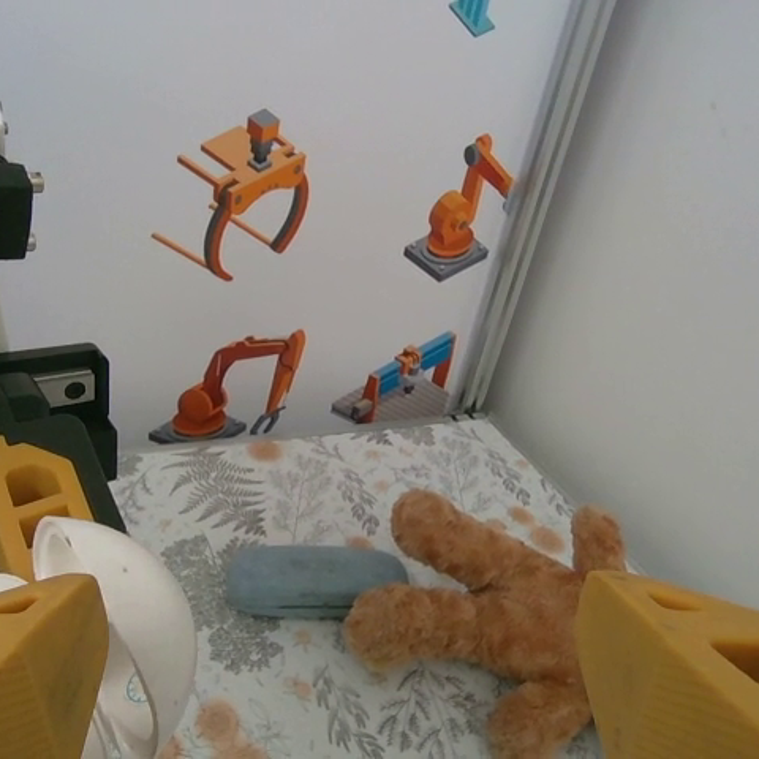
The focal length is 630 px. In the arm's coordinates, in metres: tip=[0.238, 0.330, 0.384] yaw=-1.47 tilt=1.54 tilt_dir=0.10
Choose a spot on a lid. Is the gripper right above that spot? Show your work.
Lid: pixel (124, 634)
Spot straight below the gripper: below the image
Offset right in the image ≈ -0.034 m
Offset up in the image ≈ 0.003 m
Image right, in the arm's axes = (cos(yaw), sin(yaw)) = (cos(-1.47), sin(-1.47)) = (0.101, -0.995)
Image up, in the arm's axes = (-sin(yaw), cos(yaw)) = (0.995, 0.101)
Move = offset right × image right + offset up × image up = -0.034 × (0.101, -0.995) + 0.003 × (0.995, 0.101) = (0.000, 0.034) m
Target = tip + move = (0.238, 0.330) + (0.000, 0.034) = (0.238, 0.364) m
Distance to move = √(0.000² + 0.034²) = 0.034 m
Lined up (within 0.02 m)? 0.034 ≥ 0.02, so no
